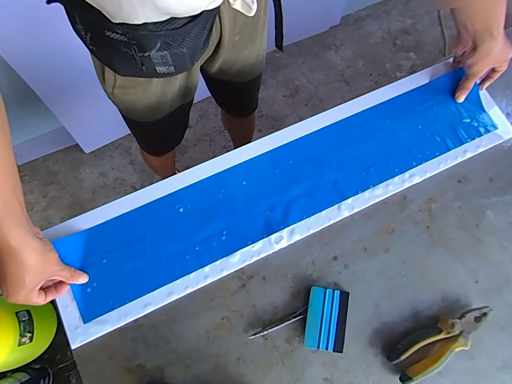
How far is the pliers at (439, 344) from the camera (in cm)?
43.3
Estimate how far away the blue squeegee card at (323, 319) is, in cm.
44.1
